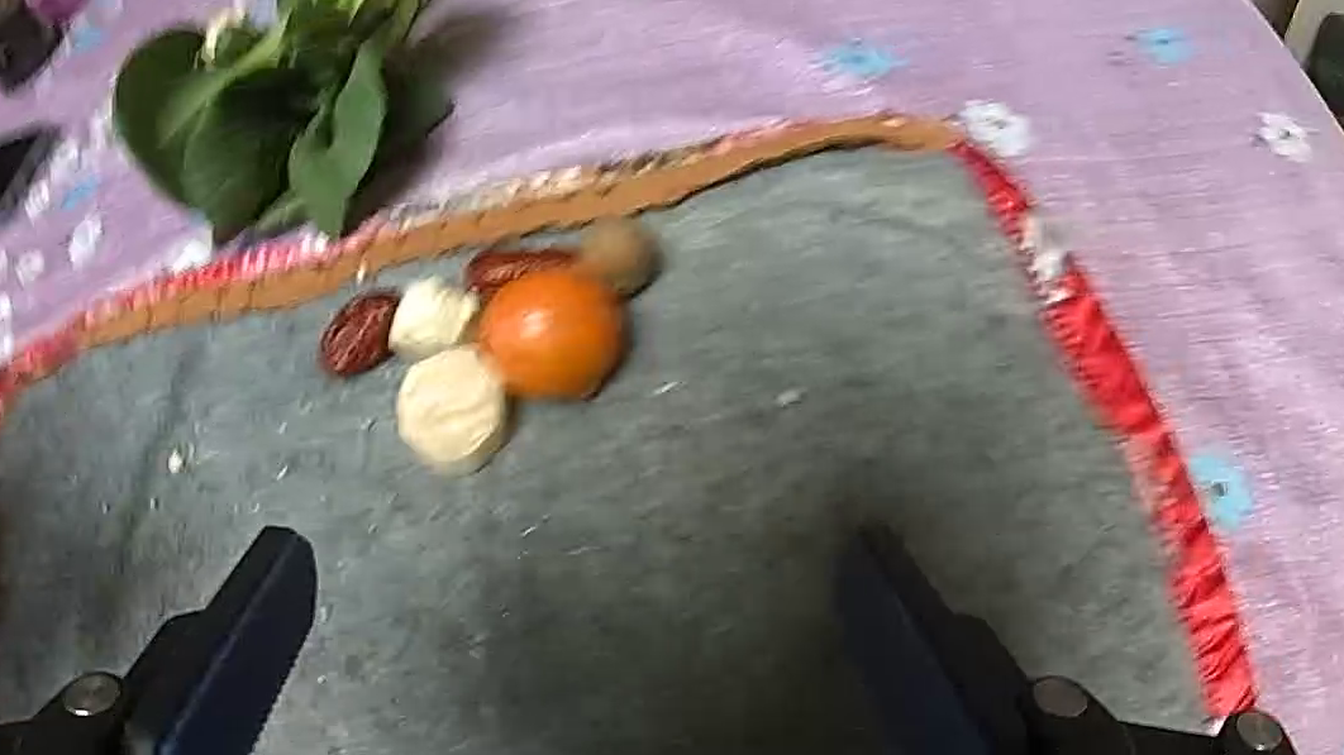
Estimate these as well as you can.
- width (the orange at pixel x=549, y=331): 3.6 centimeters.
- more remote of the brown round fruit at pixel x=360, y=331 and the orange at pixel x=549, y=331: The brown round fruit.
